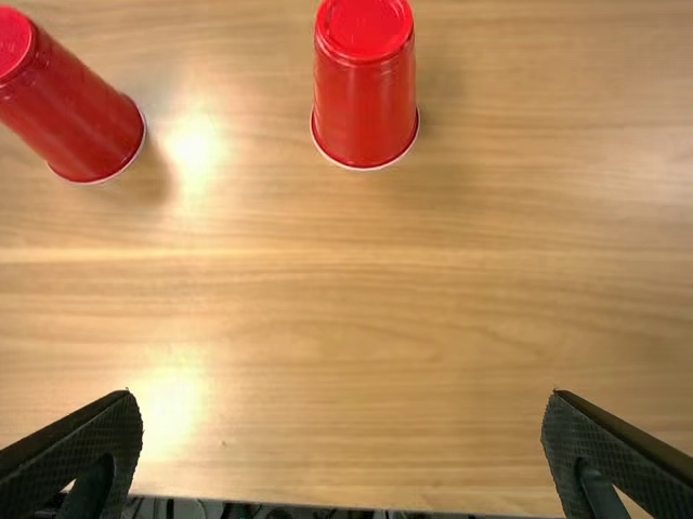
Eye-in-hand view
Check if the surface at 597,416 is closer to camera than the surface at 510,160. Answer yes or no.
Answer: yes
